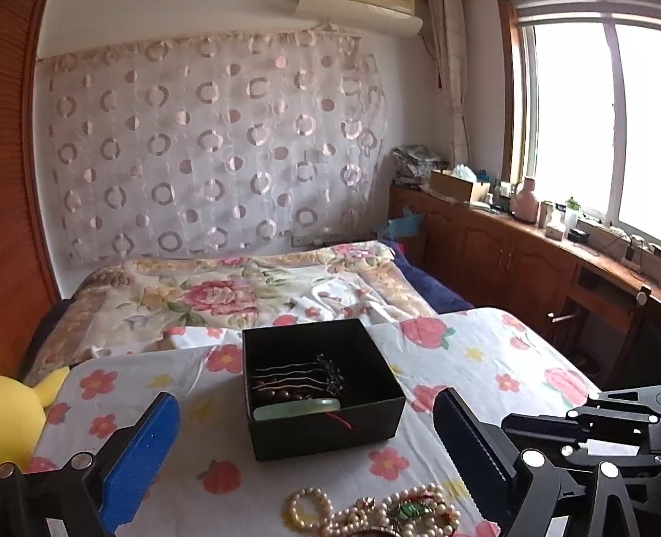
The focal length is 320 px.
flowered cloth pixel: (462, 361)
